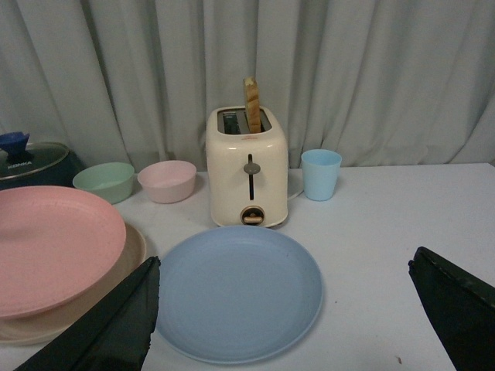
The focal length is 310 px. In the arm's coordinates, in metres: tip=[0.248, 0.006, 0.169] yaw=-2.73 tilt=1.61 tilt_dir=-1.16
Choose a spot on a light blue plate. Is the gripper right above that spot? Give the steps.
Light blue plate: at (237, 289)
Spot straight below the gripper: below the picture
Error right in the picture ≈ -0.031 m
Error up in the picture ≈ 0.232 m
Picture right, in the arm's axes = (cos(yaw), sin(yaw)) = (cos(-2.73), sin(-2.73)) = (-0.916, -0.400)
Picture up, in the arm's axes = (-sin(yaw), cos(yaw)) = (0.400, -0.916)
Move = error right × picture right + error up × picture up = -0.031 × (-0.916, -0.400) + 0.232 × (0.400, -0.916) = (0.121, -0.200) m
Target = tip + move = (0.248, 0.006) + (0.121, -0.200) = (0.369, -0.194) m
Distance to move = √(0.121² + (-0.200)²) = 0.234 m
Lined up (within 0.02 m)? 0.234 ≥ 0.02, so no
